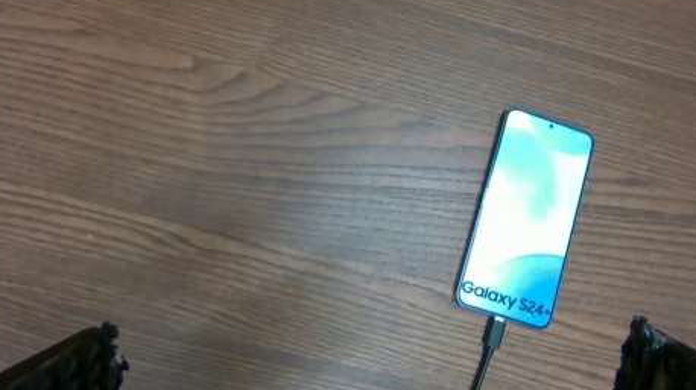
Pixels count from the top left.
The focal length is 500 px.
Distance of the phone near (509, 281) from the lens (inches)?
Approx. 14.5 inches

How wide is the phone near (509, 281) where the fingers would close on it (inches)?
Approx. 2.9 inches

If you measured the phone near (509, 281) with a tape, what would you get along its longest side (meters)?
Approx. 0.157 meters

